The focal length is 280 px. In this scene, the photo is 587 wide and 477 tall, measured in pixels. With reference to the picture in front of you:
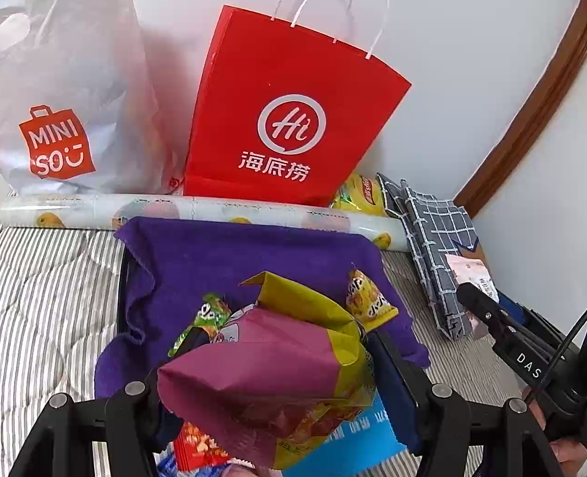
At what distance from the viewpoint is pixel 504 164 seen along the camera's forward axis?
1.832ft

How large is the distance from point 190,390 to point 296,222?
321 millimetres

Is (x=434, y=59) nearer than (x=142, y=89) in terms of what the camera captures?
No

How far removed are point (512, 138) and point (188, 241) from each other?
2.468ft

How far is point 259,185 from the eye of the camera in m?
0.387

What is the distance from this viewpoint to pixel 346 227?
419 millimetres

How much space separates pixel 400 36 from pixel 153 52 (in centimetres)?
37.1

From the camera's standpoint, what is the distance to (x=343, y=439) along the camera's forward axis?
0.178m

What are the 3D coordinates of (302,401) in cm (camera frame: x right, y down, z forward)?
(0.3, 5.1, 7.8)

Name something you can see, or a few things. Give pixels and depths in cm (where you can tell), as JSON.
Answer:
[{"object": "bed", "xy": [26, 296]}, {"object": "purple towel", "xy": [236, 261], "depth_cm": 34.1}, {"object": "crumpled maroon-and-yellow snack bag", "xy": [264, 388], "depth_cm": 7.0}, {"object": "yellow triangular packet", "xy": [368, 299], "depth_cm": 32.2}, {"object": "white plastic bag", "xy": [58, 100]}]

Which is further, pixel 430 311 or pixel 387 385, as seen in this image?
pixel 430 311

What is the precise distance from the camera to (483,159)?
23.68 inches

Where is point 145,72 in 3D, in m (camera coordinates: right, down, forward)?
(-0.168, -0.196, 0.252)

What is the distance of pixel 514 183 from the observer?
1.812ft

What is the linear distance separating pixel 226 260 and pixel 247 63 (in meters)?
0.230

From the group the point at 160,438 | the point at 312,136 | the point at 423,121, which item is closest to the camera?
the point at 160,438

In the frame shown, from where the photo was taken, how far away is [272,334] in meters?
0.084

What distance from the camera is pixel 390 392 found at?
0.268 ft
